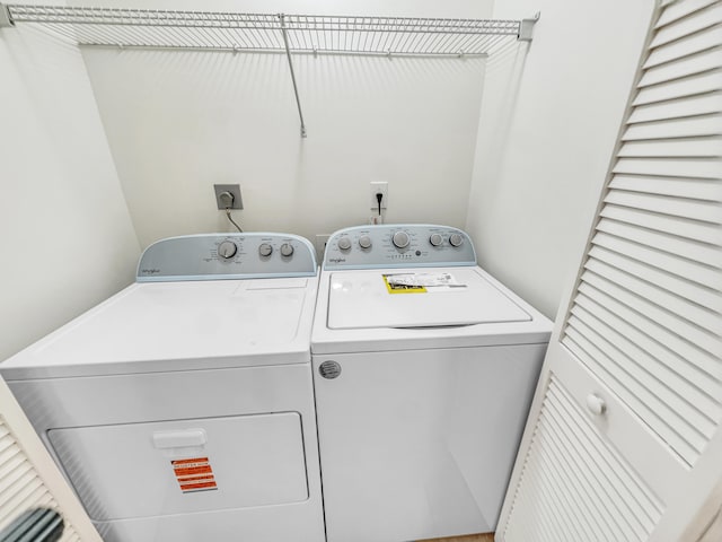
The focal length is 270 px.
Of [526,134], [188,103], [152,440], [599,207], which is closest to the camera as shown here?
[599,207]

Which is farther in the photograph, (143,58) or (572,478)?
(143,58)

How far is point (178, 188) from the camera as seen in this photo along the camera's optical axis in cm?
134

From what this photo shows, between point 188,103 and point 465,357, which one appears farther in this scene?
point 188,103

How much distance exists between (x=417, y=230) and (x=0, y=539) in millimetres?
1494

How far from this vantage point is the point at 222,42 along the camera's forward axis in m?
1.16

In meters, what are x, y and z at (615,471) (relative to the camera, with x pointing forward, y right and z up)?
(0.61, 0.56, -0.44)

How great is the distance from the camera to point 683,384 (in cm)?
48

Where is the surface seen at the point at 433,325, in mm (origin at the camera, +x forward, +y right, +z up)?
(826, 219, -165)

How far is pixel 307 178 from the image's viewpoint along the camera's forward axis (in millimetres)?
1379

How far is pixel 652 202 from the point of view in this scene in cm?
52

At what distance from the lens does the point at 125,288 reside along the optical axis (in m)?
1.21

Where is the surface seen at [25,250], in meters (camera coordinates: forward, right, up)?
(0.89, -1.09, 0.07)

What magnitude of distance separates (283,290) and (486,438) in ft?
2.96

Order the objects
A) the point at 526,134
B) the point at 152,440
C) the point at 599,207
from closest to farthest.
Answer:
the point at 599,207
the point at 152,440
the point at 526,134

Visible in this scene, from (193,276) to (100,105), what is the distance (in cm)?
84

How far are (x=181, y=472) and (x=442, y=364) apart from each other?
34.7 inches

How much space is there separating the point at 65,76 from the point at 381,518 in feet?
6.93

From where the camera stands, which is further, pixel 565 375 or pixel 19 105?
pixel 19 105

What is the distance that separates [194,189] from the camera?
1345 mm

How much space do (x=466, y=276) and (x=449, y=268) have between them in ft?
0.38

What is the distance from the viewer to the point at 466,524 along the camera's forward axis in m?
1.13

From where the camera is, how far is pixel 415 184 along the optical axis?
1433 millimetres
